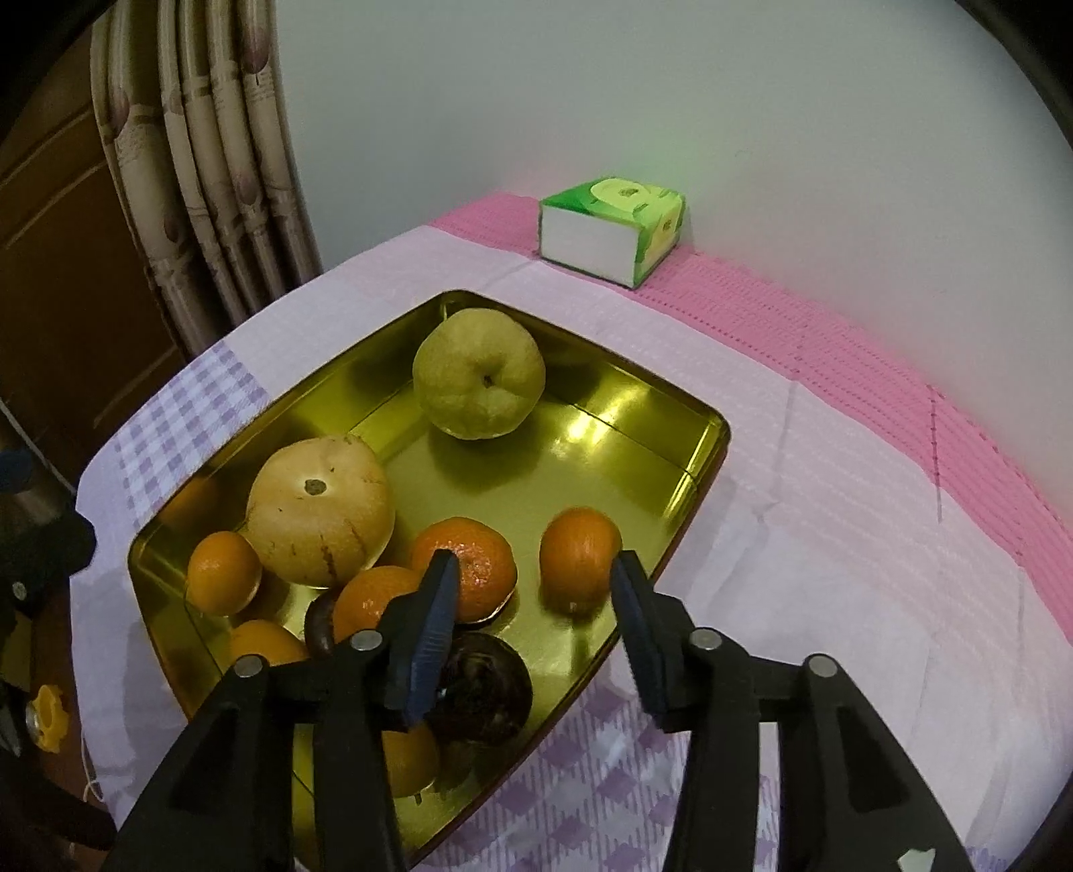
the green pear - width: 6.2 cm
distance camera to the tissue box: 28.9 cm
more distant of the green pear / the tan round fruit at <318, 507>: The green pear
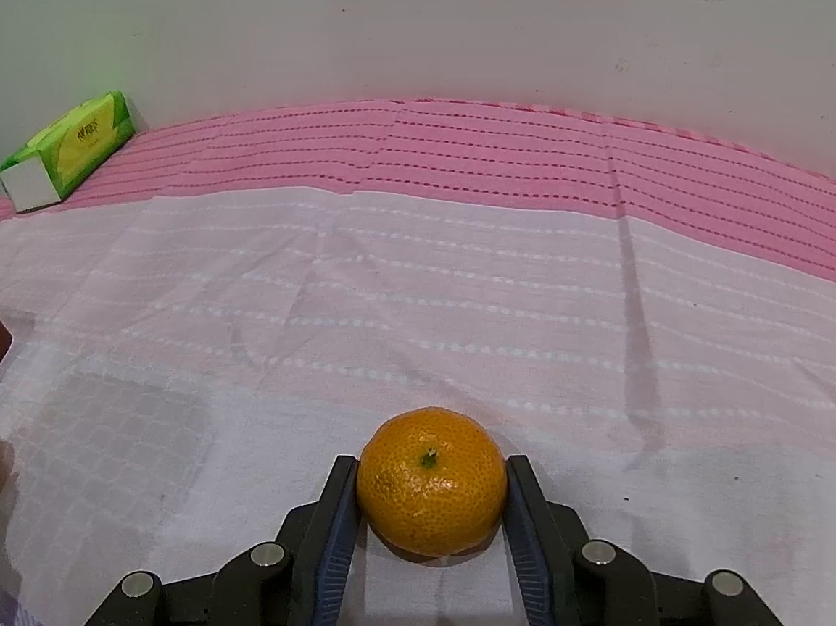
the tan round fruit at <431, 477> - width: 3.7 cm
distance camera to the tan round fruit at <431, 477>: 9.9 cm
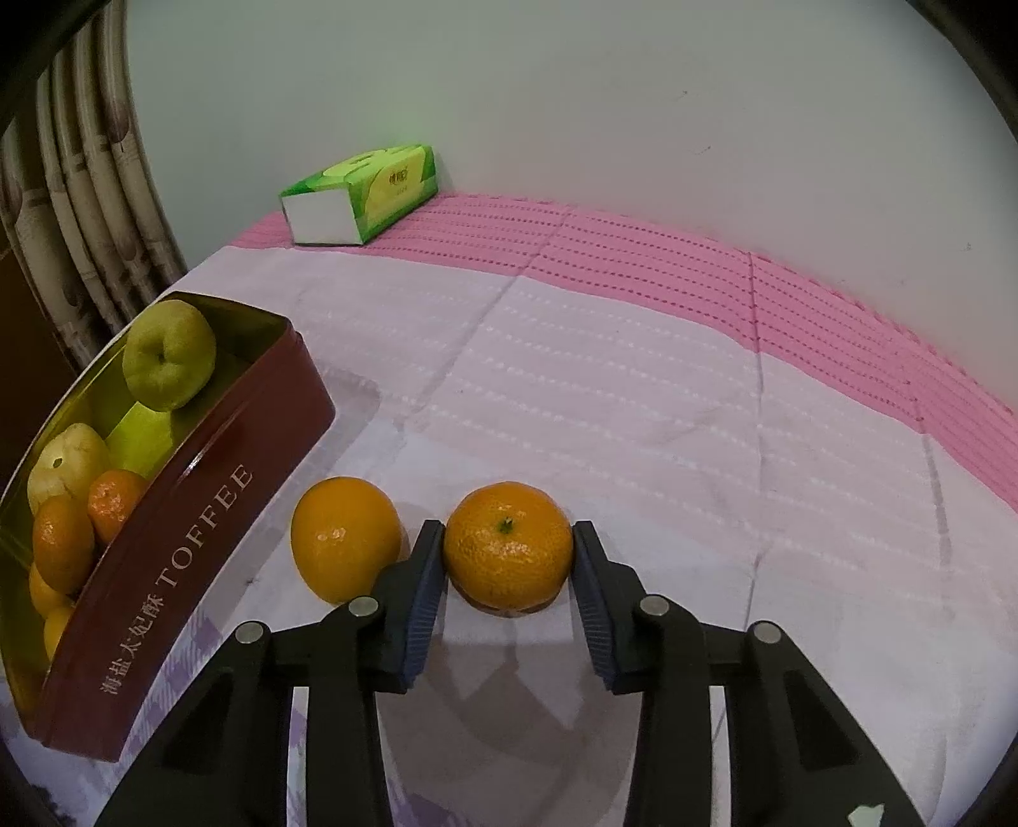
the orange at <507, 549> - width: 3.6 cm
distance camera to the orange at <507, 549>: 9.8 cm
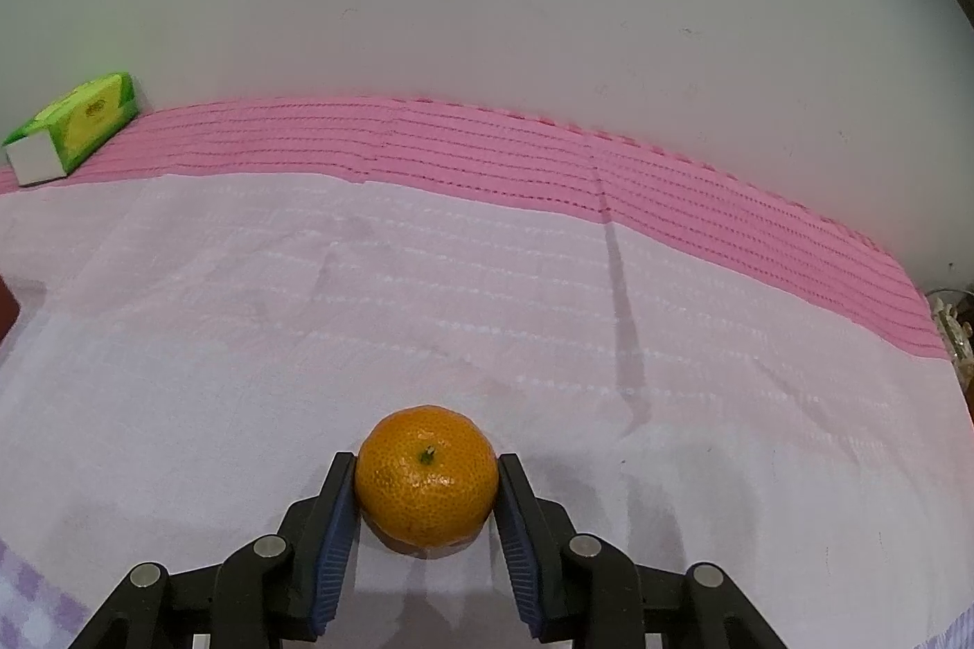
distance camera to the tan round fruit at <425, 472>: 9.9 cm
